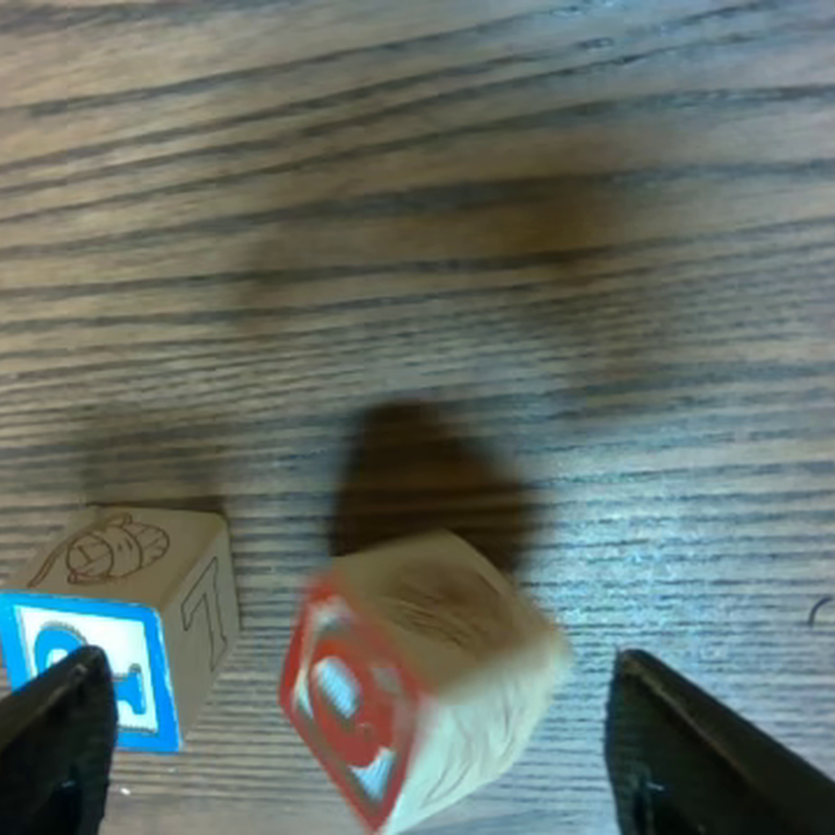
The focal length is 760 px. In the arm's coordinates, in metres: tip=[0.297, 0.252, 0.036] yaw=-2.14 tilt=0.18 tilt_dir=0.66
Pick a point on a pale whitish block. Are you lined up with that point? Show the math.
Pale whitish block: pixel (124, 590)
Going straight down, the gripper lands at: (377, 607)
Offset right in the image ≈ -0.040 m
Offset up in the image ≈ -0.002 m
Image right, in the arm's axes = (cos(yaw), sin(yaw)) = (cos(-2.14), sin(-2.14)) = (-0.539, -0.842)
Image up, in the arm's axes = (-sin(yaw), cos(yaw)) = (0.842, -0.539)
Move = offset right × image right + offset up × image up = -0.040 × (-0.539, -0.842) + (-0.002) × (0.842, -0.539) = (0.020, 0.035) m
Goal = tip + move = (0.297, 0.252) + (0.020, 0.035) = (0.317, 0.287) m
Length of the move = √(0.020² + 0.035²) = 0.040 m
Lined up (within 0.02 m)? 0.040 ≥ 0.02, so no
